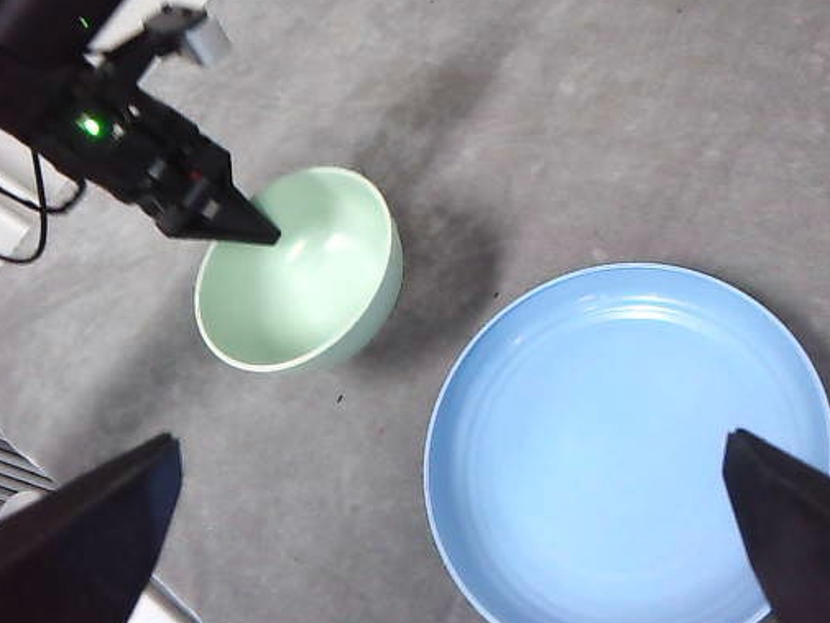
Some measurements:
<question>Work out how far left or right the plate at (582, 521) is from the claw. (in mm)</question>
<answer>Seen from the wrist camera, the plate at (582, 521) is offset from the fingertips by 63 millimeters right.</answer>
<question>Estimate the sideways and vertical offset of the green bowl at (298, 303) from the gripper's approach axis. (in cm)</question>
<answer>The in-plane displacement from the gripper axis to the green bowl at (298, 303) amounts to 10.0 centimeters left and 11.8 centimeters down.</answer>
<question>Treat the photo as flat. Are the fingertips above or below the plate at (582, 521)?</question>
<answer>In the photo, the fingertips are above the plate at (582, 521).</answer>
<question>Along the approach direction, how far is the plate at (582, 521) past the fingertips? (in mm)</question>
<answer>The plate at (582, 521) lies ahead of the gripper tips, along the gripper axis, by 191 millimeters.</answer>
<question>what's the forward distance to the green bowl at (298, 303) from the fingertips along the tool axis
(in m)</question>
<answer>The green bowl at (298, 303) lies ahead of the gripper tips, along the gripper axis, by 0.339 meters.</answer>
